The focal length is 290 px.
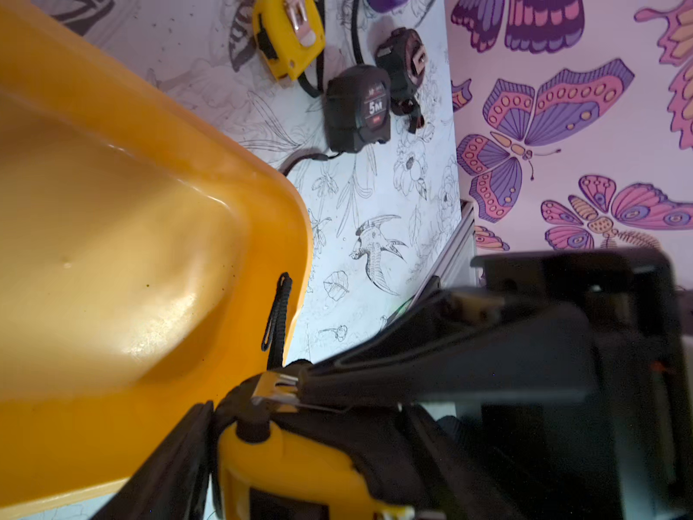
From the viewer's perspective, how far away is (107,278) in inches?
6.05

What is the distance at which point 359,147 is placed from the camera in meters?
0.27

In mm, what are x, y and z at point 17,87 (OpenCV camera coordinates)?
(-149, -74, 113)

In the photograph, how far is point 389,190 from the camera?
0.38 meters

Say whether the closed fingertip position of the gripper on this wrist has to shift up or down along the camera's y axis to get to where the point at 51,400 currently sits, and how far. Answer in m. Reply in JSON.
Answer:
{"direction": "down", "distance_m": 0.022}

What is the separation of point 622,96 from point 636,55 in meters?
0.04

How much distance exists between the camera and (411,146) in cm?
41.0

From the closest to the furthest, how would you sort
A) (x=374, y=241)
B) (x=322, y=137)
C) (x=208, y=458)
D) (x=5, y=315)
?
(x=208, y=458)
(x=5, y=315)
(x=322, y=137)
(x=374, y=241)

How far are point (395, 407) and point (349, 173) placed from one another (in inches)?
10.14

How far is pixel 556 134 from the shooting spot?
0.50 meters

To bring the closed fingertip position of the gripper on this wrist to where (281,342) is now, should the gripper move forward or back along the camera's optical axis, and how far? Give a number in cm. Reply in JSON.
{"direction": "forward", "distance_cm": 6.0}

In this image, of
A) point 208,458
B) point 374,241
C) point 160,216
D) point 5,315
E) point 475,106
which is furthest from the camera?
point 475,106

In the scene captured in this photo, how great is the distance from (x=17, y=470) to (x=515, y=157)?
0.67 metres

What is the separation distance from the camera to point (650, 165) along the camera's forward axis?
471 millimetres

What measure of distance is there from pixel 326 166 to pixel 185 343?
19.2 cm

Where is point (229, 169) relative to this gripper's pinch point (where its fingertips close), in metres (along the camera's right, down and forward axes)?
(-0.058, -0.100, 0.071)

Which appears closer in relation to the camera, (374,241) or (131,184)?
(131,184)

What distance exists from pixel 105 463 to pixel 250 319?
0.11 m

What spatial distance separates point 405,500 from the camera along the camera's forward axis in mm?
67

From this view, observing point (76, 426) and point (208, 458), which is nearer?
point (208, 458)

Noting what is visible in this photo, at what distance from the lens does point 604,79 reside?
446 millimetres

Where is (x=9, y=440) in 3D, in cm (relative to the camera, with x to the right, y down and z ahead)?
(-14.8, 7.5, 11.1)

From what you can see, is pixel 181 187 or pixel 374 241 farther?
pixel 374 241

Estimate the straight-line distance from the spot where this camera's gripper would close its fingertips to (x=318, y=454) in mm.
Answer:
24

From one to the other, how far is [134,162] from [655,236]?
694 millimetres

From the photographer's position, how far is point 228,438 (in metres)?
0.07

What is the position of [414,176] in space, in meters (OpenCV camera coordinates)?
(0.093, -0.112, 0.428)
